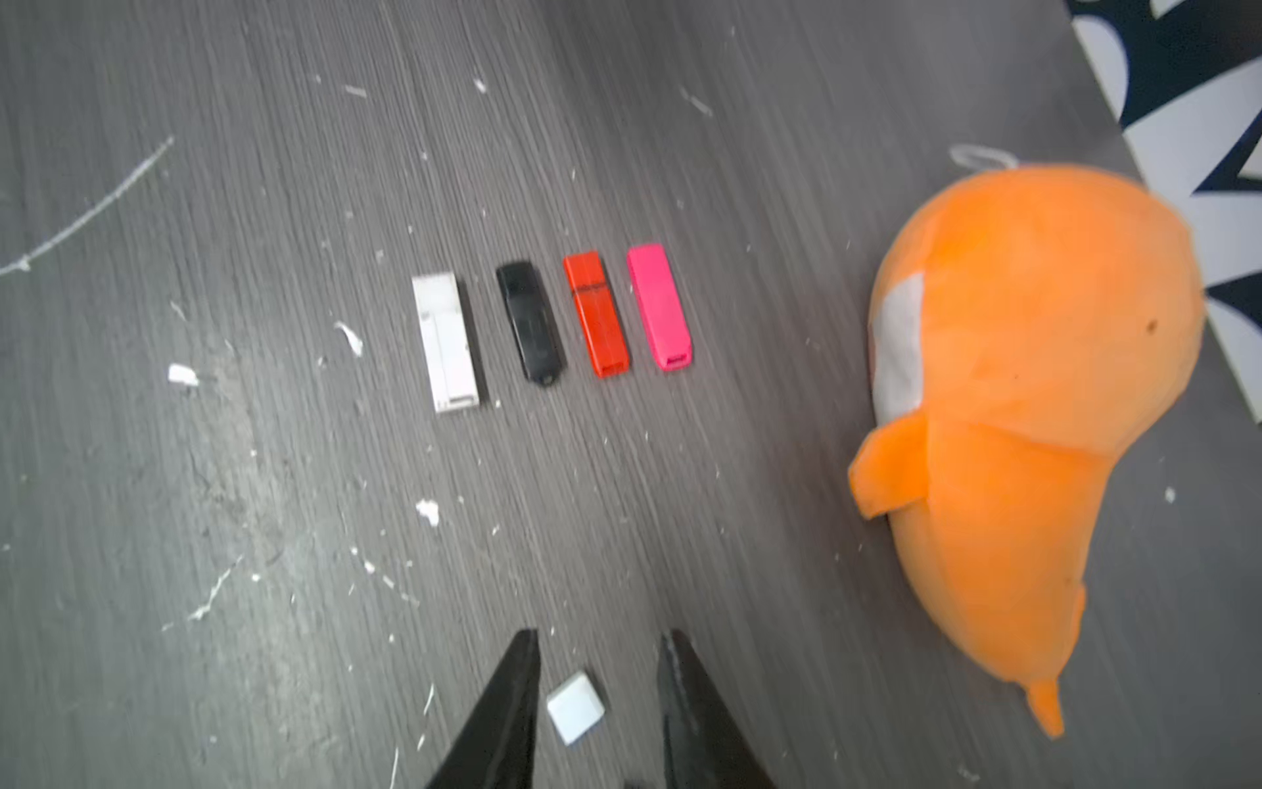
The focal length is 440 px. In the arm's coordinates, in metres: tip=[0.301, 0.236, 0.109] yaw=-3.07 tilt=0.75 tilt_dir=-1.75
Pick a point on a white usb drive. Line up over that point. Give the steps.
White usb drive: pixel (444, 338)
Going straight down, the gripper lands at: (559, 589)
Error right in the picture ~ -0.053 m
Error up in the picture ~ 0.096 m
Picture right, in the arm's axes = (cos(yaw), sin(yaw)) = (cos(-3.07), sin(-3.07)) = (-0.997, -0.072)
Picture up, in the arm's axes = (-sin(yaw), cos(yaw)) = (0.072, -0.997)
Move = error right * picture right + error up * picture up = -0.053 * (-0.997, -0.072) + 0.096 * (0.072, -0.997) = (0.060, -0.092) m
New position = tip + move = (0.301, 0.236) + (0.060, -0.092) = (0.361, 0.144) m
Distance to move = sqrt(0.060**2 + (-0.092)**2) = 0.110 m
Lined up to begin with (within 0.02 m)? 0.110 >= 0.02, so no
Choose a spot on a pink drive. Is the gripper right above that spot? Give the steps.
Pink drive: pixel (646, 258)
Going straight down, the gripper lands at: (559, 589)
Error right in the picture ~ 0.035 m
Error up in the picture ~ 0.141 m
Picture right, in the arm's axes = (cos(yaw), sin(yaw)) = (cos(-3.07), sin(-3.07)) = (-0.997, -0.072)
Picture up, in the arm's axes = (-sin(yaw), cos(yaw)) = (0.072, -0.997)
Move = error right * picture right + error up * picture up = 0.035 * (-0.997, -0.072) + 0.141 * (0.072, -0.997) = (-0.025, -0.143) m
New position = tip + move = (0.301, 0.236) + (-0.025, -0.143) = (0.276, 0.093) m
Distance to move = sqrt((-0.025)**2 + (-0.143)**2) = 0.145 m
Lined up (within 0.02 m)? 0.145 >= 0.02, so no
